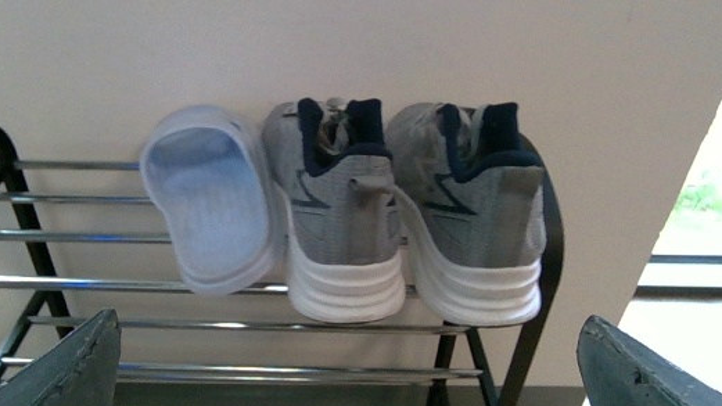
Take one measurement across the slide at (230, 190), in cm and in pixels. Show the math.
Physical size ≈ 8.8 cm
Opposite edges: (163, 219), (268, 175)
Size in the image = √((268 − 163)² + (219 − 175)²) = 114 px
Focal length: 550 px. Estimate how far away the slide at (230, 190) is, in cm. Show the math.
Depth = focal length × physical size / size in the image = 550 × 8.8 / 114 = 42.5 cm
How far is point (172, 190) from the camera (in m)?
0.458
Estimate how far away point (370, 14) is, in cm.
49.6
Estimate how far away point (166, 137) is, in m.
0.450
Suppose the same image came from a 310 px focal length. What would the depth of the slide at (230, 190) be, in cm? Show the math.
Depth = focal length × physical size / size in the image = 310 × 8.8 / 114 = 23.9 cm
